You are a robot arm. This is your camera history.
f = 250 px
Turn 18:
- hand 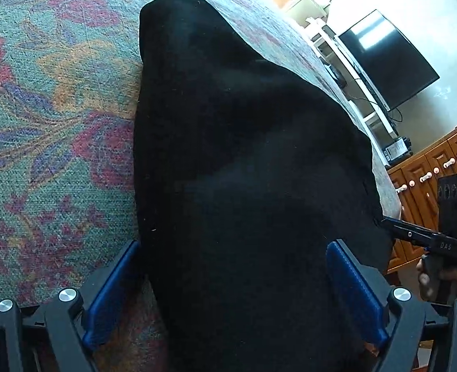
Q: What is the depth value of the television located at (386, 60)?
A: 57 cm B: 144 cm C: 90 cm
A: B
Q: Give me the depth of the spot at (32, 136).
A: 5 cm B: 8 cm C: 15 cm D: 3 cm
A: B
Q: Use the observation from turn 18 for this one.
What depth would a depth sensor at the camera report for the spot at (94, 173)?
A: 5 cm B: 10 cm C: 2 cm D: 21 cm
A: B
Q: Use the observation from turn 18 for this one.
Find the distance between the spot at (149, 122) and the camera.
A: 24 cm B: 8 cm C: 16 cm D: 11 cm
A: D
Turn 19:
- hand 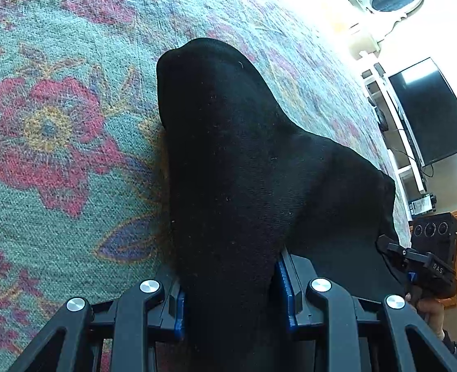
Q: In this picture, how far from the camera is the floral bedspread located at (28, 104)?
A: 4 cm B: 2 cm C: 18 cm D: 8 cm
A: D
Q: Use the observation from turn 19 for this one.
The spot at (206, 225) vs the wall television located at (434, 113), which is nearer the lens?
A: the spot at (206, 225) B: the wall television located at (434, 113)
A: A
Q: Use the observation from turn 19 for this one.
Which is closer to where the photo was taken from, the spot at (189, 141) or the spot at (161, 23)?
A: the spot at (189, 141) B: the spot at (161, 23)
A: A
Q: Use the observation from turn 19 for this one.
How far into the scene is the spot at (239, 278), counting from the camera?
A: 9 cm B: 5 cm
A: A
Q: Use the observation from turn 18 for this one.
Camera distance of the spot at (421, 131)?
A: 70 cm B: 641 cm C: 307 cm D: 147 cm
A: D
